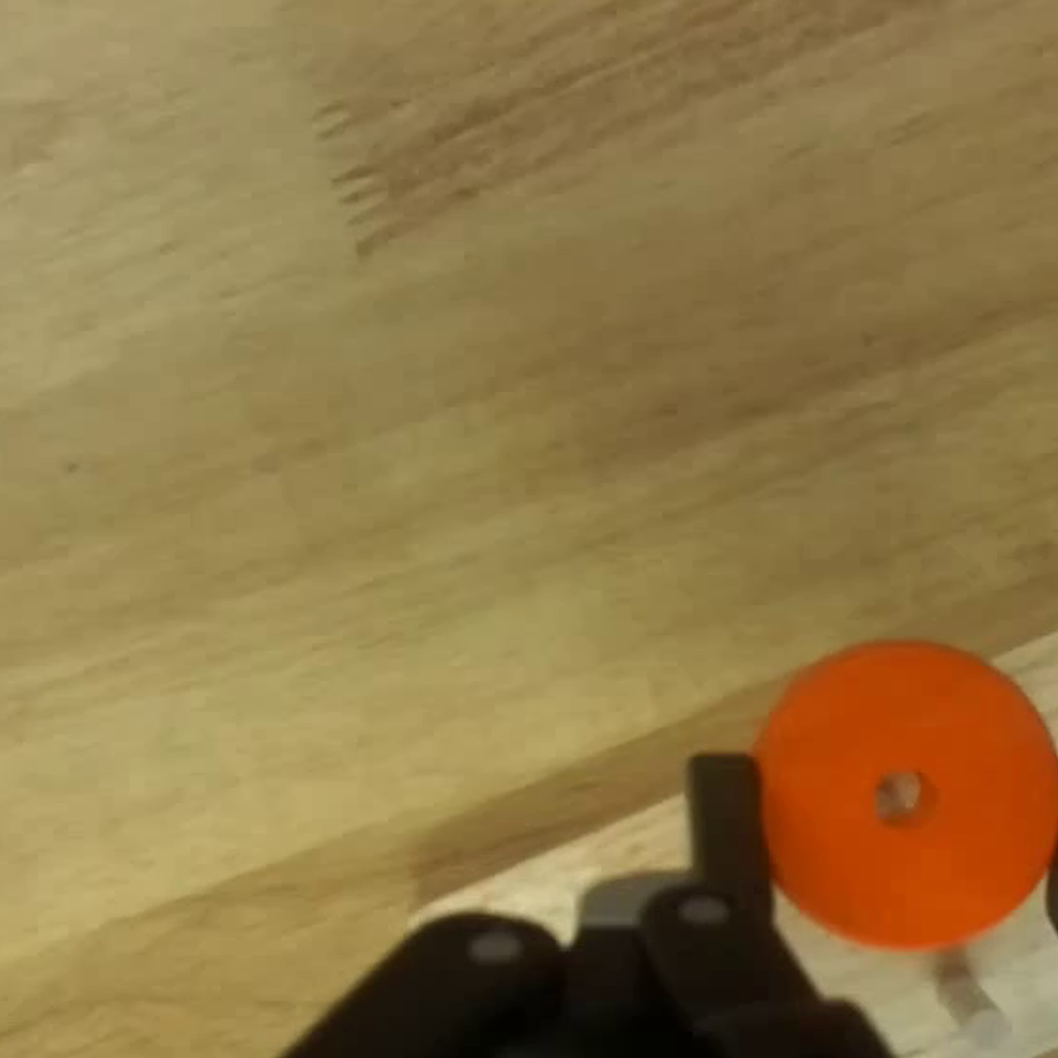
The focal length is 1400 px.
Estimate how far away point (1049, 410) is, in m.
0.203
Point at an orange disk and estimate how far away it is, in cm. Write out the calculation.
Location: (904, 744)
Opposite edges: (890, 641), (932, 948)
Size in pixels = sqrt((932 - 890)^2 + (948 - 641)^2) = 310 px
True size: about 3.6 cm
Distance = focal length * true size / size in pixels = 1400 * 3.6 / 310 = 16.3 cm
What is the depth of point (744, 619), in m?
0.205
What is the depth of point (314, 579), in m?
0.205
